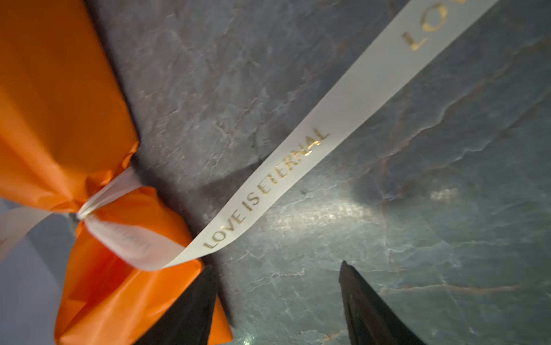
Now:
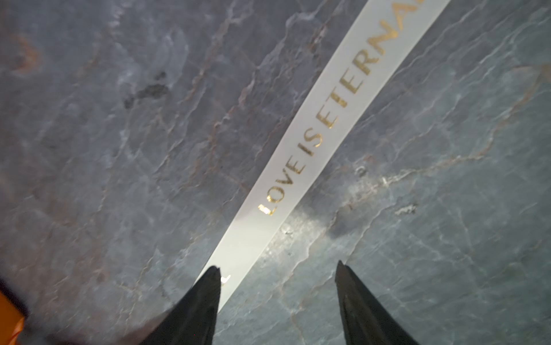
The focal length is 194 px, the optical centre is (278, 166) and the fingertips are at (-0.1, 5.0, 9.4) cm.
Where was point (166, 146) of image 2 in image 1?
out of view
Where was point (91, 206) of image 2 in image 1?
[219, 30]
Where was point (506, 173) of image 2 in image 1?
out of view
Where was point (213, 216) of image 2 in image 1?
[339, 48]
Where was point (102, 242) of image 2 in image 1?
[216, 73]
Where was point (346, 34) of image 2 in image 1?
out of view
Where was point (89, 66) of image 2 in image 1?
out of view
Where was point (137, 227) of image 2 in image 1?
[253, 58]
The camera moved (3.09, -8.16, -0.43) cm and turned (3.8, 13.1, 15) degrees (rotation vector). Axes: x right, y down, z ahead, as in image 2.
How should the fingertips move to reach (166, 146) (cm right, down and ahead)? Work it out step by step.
Same point in image 1: out of view, so can't triangulate
Depth by eye ≈ 10.3 cm
Right of the camera = (x - centre x) × depth / focal length = (166 - 278) × 10.3 / 194 = -5.9 cm
Down from the camera = (y - centre y) × depth / focal length = (146 - 166) × 10.3 / 194 = -1.1 cm
From the fingertips = (right, down, depth) - fingertips = (-5.9, -1.1, 10.3) - (-0.1, 5.0, 9.4) = (-5.8, -6.1, 0.9) cm
Would closing now pinch that exact spot? no
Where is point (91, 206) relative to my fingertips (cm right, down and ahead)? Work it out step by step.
Same point in image 1: (219, 30)
Lens distortion: small
With the camera's turn undone = (219, 30) rotated by (-3.8, -13.1, -15) degrees = (134, 60)
Shift in y = 60 - 206 = -146 px
Pixels from centre = 60 - 166 = -106 px
Depth = (focal length × move down - pixels from centre × move ahead) / shift = (194 × (-8.16) - (-106) × (-0.43)) / (-146) = (-1583.04 - 45.58) / (-146) = -1628.62 / (-146) = 11.2 cm
Right of the camera ≈ -10.9 cm
Down from the camera ≈ 2.2 cm
From the fingertips = (right, down, depth) - fingertips = (-10.9, 2.2, 11.2) - (-0.1, 5.0, 9.4) = (-10.8, -2.8, 1.8) cm
Would closing now pinch that exact spot? no
